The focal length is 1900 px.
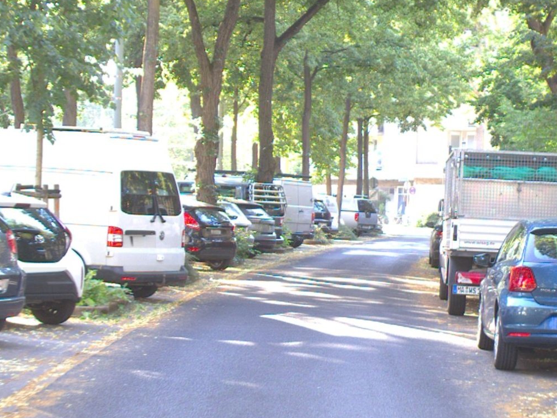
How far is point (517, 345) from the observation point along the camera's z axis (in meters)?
17.6

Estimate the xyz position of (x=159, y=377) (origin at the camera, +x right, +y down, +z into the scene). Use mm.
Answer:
(-1055, 1488, 16879)

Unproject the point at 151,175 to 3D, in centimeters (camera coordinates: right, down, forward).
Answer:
(-184, -48, 2753)

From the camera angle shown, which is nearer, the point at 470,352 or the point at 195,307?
the point at 470,352

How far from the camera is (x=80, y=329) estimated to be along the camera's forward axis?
22.0m

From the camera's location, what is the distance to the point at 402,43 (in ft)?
222

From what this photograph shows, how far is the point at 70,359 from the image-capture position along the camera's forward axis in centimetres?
1846

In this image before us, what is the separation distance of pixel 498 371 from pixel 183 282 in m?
10.1

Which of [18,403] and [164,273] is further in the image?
[164,273]

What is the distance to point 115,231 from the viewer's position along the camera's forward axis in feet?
89.0

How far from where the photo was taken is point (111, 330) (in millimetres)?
22401

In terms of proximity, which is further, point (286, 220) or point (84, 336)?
point (286, 220)

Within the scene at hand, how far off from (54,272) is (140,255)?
18.7 ft

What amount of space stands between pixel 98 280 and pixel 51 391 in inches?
254

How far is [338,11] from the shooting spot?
55.0 metres

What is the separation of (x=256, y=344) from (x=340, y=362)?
192 cm

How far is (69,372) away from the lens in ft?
56.7

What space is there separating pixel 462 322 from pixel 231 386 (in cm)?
937

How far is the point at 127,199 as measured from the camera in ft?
89.0

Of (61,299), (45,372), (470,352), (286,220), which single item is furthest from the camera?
(286,220)

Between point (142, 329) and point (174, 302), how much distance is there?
19.5 ft

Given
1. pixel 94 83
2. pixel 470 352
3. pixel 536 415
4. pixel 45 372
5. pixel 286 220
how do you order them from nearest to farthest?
pixel 536 415 → pixel 45 372 → pixel 470 352 → pixel 94 83 → pixel 286 220

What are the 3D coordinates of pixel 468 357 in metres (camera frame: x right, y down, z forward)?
(1.95, 1.52, 19.53)
